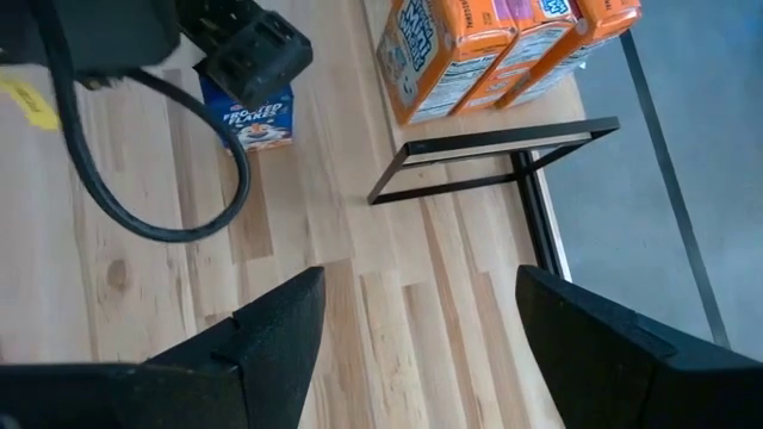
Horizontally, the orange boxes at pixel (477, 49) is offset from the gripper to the right.
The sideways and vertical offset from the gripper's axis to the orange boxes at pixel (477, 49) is 4 cm right and 7 cm up.
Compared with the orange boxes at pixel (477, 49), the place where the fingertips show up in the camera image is lower.
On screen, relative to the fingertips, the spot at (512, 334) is lower.
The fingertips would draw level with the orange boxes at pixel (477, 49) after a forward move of 15 cm.
